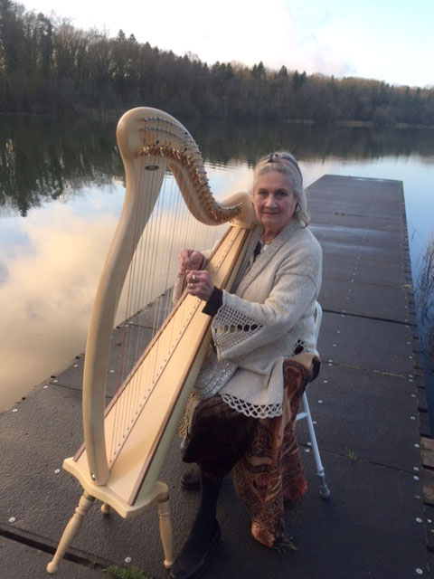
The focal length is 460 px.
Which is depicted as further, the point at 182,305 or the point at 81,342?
the point at 81,342

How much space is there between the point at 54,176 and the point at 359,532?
9.74 meters

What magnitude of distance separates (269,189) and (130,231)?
0.71 metres

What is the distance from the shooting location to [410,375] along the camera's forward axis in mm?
2945

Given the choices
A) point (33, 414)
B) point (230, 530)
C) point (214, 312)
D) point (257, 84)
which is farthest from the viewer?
point (257, 84)

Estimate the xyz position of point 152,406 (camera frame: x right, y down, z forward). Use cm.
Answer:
(-22, 40, 156)

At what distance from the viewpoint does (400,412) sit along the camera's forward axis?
8.38ft

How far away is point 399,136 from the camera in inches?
1409

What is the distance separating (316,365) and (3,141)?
14.2m

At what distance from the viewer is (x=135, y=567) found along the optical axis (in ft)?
5.21

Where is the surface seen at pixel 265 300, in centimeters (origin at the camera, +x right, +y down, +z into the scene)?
(17, 4, 157)

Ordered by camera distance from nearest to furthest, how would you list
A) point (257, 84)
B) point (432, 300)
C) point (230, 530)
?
point (230, 530), point (432, 300), point (257, 84)

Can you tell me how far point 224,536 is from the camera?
1.75m

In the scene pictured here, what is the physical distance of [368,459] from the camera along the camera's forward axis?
2.20 meters

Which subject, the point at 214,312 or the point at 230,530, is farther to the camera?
the point at 230,530

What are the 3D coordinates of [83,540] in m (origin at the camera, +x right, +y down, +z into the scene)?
(-0.49, 0.92, 1.68)

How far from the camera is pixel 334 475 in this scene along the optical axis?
210cm

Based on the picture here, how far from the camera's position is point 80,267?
5496mm

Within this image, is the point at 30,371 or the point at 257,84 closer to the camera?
the point at 30,371

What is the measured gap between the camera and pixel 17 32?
77.5 ft

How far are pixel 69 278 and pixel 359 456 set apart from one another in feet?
12.8

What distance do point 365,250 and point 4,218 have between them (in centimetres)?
539

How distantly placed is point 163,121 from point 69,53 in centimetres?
2926
